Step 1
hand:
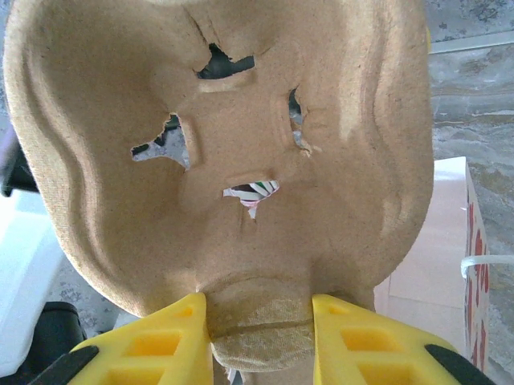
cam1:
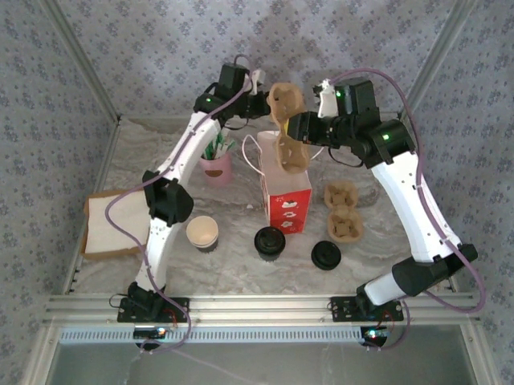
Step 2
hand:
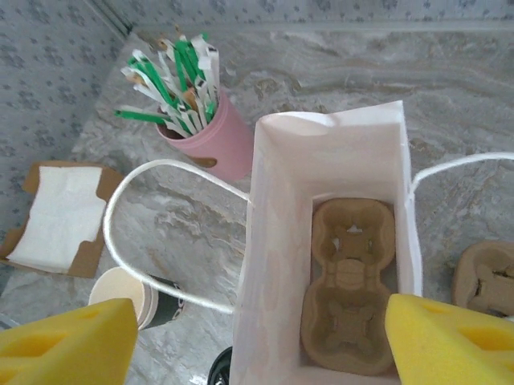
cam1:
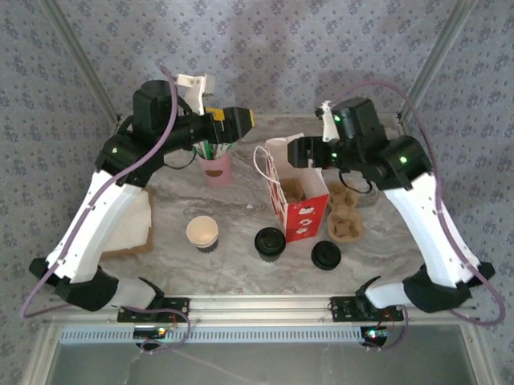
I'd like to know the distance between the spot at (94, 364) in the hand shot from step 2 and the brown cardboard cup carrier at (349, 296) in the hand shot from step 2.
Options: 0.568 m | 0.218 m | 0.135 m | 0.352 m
0.352 m

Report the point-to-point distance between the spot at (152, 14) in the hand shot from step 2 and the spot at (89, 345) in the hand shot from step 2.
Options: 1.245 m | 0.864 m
0.864 m

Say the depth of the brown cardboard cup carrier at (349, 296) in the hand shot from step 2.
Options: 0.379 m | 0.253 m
0.379 m

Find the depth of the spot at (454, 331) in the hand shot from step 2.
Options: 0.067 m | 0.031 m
0.067 m

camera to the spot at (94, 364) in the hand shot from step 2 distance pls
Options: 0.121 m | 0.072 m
0.072 m

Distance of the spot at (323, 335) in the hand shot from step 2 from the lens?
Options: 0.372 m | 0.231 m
0.372 m

